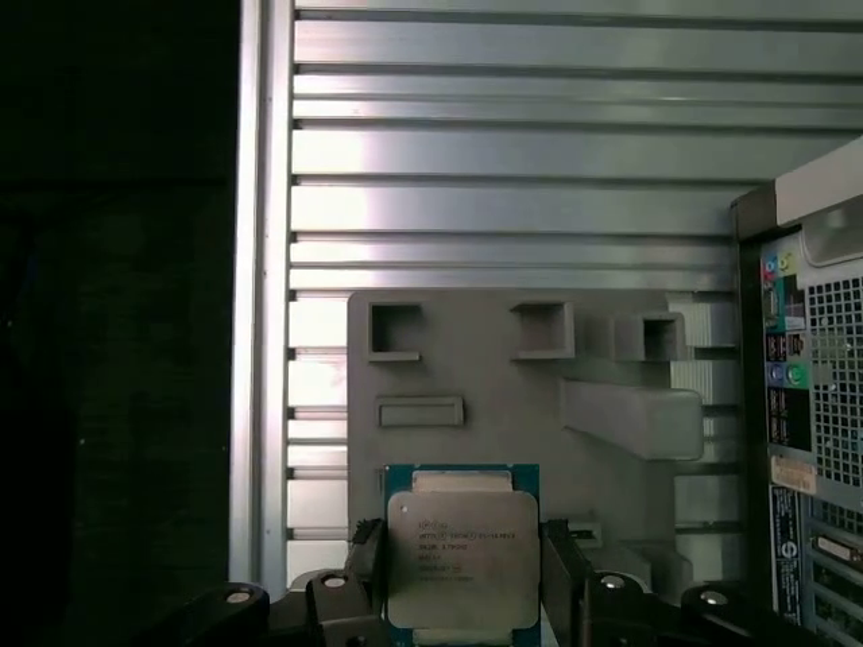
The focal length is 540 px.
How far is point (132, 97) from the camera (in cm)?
119.5
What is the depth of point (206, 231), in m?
1.190
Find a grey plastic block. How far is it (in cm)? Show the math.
Location: (654, 423)
Opposite edges: (630, 452), (635, 387)
Span in the image = √((635 − 630)² + (452 − 387)²) = 65 px
Physical span ≈ 2.7 cm
Distance = focal length × physical span ÷ span in the image = 540 × 2.7 ÷ 65 = 22.4 cm
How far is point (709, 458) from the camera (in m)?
0.365
